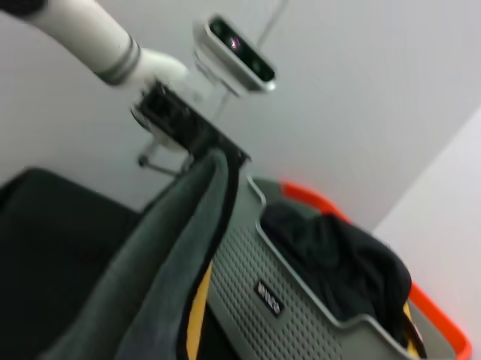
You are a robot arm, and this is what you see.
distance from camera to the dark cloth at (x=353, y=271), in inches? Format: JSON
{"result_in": 23.5}
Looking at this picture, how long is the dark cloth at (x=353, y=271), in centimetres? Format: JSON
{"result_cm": 22.6}
